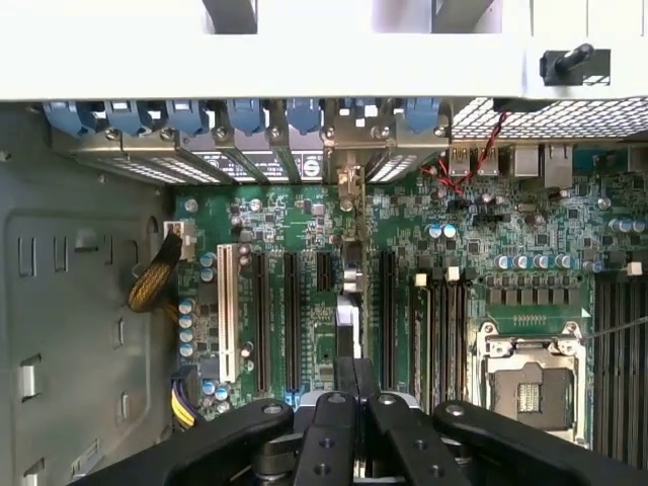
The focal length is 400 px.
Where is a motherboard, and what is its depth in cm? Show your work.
Position in the image: (469, 296)
Endpoints: (179, 298), (612, 298)
Size in the image = 612 - 179 = 433 px
Physical size: about 28.3 cm
Depth = focal length * physical size / size in the image = 400 * 28.3 / 433 = 26.1 cm
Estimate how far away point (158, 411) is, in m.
0.24
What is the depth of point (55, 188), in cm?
15.2
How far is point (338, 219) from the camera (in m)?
0.26
